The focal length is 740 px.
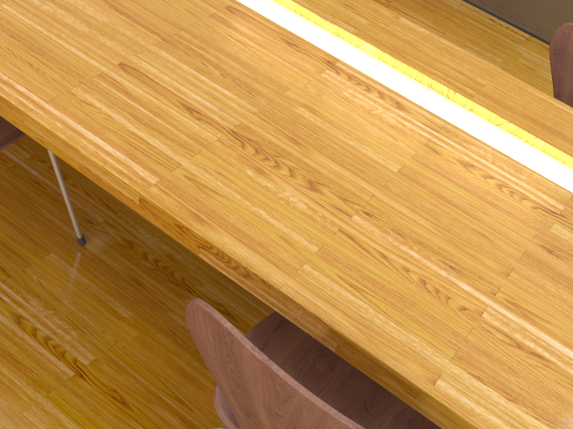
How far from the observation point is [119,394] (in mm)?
1524

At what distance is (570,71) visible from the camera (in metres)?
2.20

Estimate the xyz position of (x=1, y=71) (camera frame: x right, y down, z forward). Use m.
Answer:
(-0.46, -0.23, 1.22)

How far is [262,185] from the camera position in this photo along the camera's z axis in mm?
1141

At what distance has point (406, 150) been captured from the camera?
1.25 m

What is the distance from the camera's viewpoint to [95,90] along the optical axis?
1.23 meters

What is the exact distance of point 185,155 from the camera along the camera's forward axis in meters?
1.16

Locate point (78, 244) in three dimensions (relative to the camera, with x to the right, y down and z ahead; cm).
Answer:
(-49, 7, 177)

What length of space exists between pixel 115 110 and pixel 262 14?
1.48ft

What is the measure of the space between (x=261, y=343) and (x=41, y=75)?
57 centimetres

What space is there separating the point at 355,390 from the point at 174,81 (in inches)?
23.7

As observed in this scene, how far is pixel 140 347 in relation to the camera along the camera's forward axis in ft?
5.27

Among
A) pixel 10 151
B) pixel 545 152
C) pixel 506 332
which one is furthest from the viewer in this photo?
pixel 10 151

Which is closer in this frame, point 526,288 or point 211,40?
point 526,288

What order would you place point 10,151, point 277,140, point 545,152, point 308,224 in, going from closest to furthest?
point 308,224
point 277,140
point 545,152
point 10,151

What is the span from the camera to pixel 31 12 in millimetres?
1339

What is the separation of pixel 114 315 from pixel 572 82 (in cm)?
151

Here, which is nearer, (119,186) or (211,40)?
(119,186)

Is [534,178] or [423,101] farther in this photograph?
[423,101]

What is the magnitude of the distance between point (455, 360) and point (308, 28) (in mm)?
798

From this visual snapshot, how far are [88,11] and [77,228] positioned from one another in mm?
548

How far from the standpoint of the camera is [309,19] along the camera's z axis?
1.52m

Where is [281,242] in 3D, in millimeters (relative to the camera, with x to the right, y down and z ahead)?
(-6, 40, 1068)
